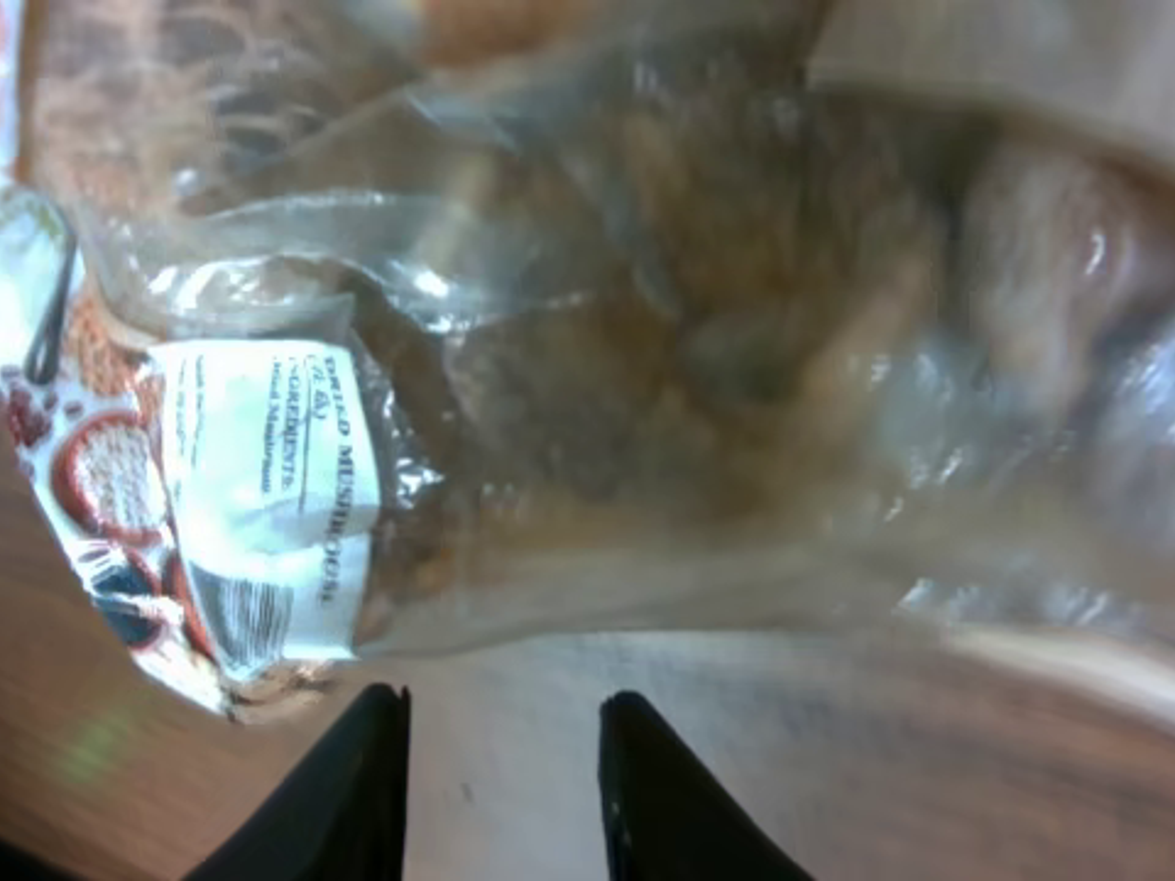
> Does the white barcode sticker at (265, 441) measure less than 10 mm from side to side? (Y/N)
N
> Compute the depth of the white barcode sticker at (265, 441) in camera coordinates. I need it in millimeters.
102 mm
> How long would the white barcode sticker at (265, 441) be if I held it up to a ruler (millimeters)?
45 mm
